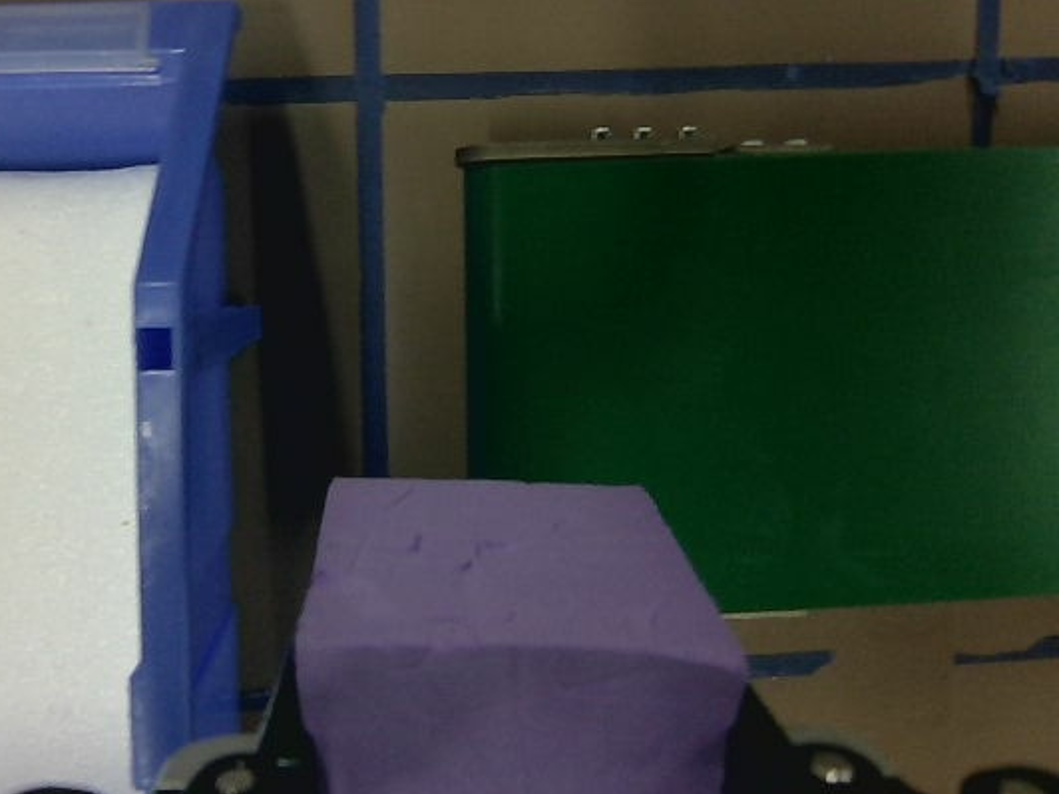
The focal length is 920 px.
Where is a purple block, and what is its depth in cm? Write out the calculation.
Location: (510, 649)
Edges: (295, 652), (741, 652)
Span in pixels = 741 − 295 = 446 px
Real span ≈ 6.4 cm
Depth = focal length × real span ÷ span in pixels = 920 × 6.4 ÷ 446 = 13.2 cm
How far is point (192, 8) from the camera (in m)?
0.30
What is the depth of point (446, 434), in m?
0.37
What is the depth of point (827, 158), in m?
0.29
